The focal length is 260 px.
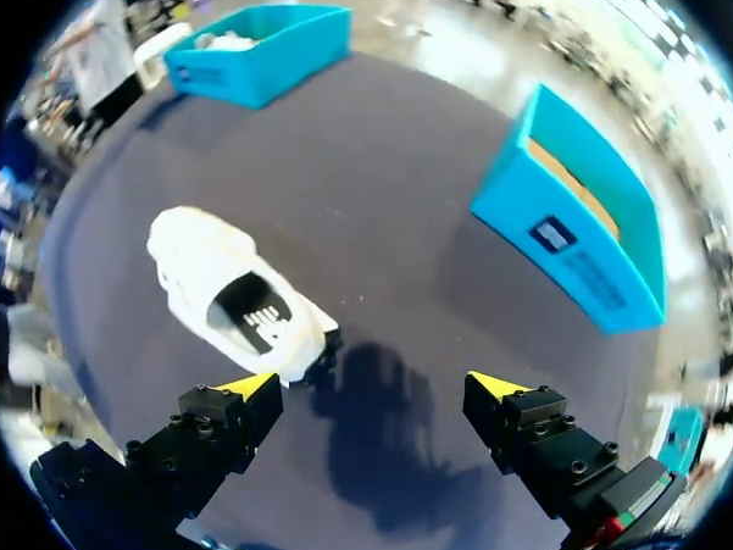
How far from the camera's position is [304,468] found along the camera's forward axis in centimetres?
23.4

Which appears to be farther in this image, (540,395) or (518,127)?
(518,127)

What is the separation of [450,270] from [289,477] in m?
0.334

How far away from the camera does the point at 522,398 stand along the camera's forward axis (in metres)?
0.069

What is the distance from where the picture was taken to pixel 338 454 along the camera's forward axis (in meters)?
0.244

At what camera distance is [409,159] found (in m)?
0.364

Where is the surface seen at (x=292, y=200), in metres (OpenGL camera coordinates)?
(-0.101, 0.101, -0.329)

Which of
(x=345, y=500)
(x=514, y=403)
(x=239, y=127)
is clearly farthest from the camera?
(x=239, y=127)

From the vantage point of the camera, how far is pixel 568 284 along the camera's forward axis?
12.10 inches

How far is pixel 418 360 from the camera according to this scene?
28.3cm

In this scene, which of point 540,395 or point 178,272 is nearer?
point 540,395

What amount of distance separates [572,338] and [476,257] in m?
0.220

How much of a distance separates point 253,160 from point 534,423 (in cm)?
43.2

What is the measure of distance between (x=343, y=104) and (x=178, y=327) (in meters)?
0.449

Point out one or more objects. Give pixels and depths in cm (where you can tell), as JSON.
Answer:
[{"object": "dark table", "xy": [368, 165], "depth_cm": 35.4}, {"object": "open teal cardboard shoebox", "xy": [601, 270]}]

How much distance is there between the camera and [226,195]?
32.5cm

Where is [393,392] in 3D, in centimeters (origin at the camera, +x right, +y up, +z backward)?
(3.0, -13.4, -27.1)

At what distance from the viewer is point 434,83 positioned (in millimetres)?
443
